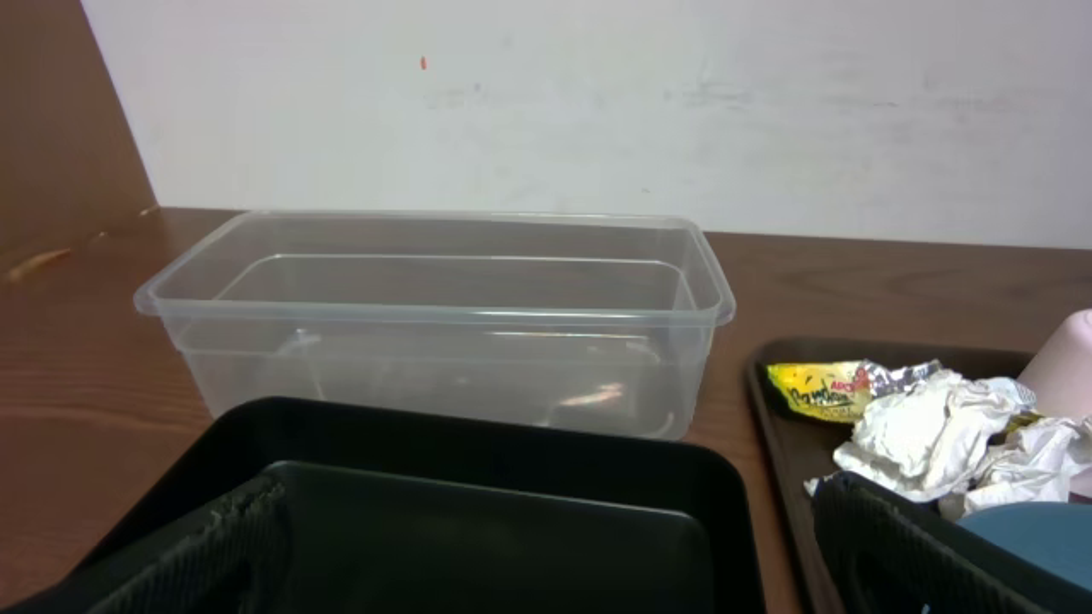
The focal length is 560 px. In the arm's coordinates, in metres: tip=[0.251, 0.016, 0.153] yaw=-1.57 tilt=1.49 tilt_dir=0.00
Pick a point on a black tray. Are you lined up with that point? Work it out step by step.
Black tray: pixel (497, 514)
Where the gripper would land, going straight down: below the picture
Gap right in the picture ≈ -0.022 m
Gap up in the picture ≈ 0.126 m
Picture right, in the arm's axes = (cos(yaw), sin(yaw)) = (cos(-1.57), sin(-1.57)) = (0.001, -1.000)
Picture up, in the arm's axes = (-sin(yaw), cos(yaw)) = (1.000, 0.001)
Move = gap right · picture right + gap up · picture up = -0.022 · (0.001, -1.000) + 0.126 · (1.000, 0.001) = (0.126, 0.022) m
Goal = tip + move = (0.251, 0.016) + (0.126, 0.022) = (0.377, 0.038) m
Distance to move = √(0.126² + 0.022²) = 0.128 m
Lined up (within 0.02 m)? 0.128 ≥ 0.02, so no
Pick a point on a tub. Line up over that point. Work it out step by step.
Tub: pixel (446, 316)
Where the gripper would land, going straight down: below the picture
Gap right in the picture ≈ -0.050 m
Gap up in the picture ≈ 0.177 m
Picture right, in the arm's axes = (cos(yaw), sin(yaw)) = (cos(-1.57), sin(-1.57)) = (0.001, -1.000)
Picture up, in the arm's axes = (-sin(yaw), cos(yaw)) = (1.000, 0.001)
Move = gap right · picture right + gap up · picture up = -0.050 · (0.001, -1.000) + 0.177 · (1.000, 0.001) = (0.177, 0.050) m
Goal = tip + move = (0.251, 0.016) + (0.177, 0.050) = (0.428, 0.066) m
Distance to move = √(0.177² + 0.050²) = 0.184 m
Lined up already (within 0.02 m)? 0.184 ≥ 0.02, so no
